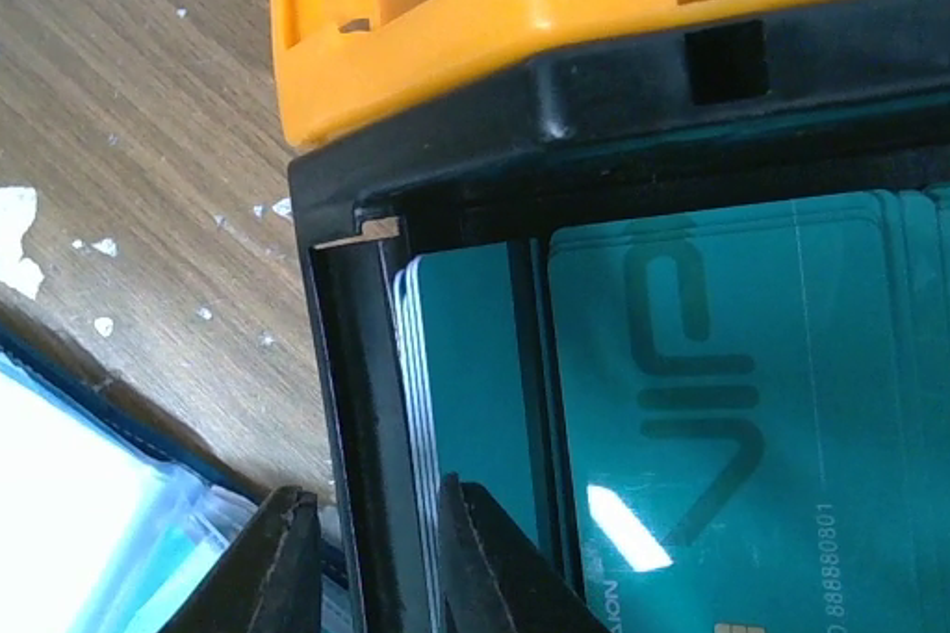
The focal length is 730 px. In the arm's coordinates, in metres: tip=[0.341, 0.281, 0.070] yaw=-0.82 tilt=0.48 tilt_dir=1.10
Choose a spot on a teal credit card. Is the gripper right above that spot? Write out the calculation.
Teal credit card: at (737, 353)
Where the gripper would land: (393, 495)
Error right in the picture ≈ 0.056 m
Error up in the picture ≈ 0.018 m
Picture right, in the arm's axes = (cos(yaw), sin(yaw)) = (cos(-0.82), sin(-0.82)) = (0.682, -0.731)
Picture up, in the arm's axes = (-sin(yaw), cos(yaw)) = (0.731, 0.682)
Move = error right × picture right + error up × picture up = 0.056 × (0.682, -0.731) + 0.018 × (0.731, 0.682) = (0.051, -0.029) m
Goal = tip + move = (0.341, 0.281) + (0.051, -0.029) = (0.392, 0.252) m
Distance to move = √(0.051² + (-0.029)²) = 0.059 m
Lined up (within 0.02 m)? 0.059 ≥ 0.02, so no
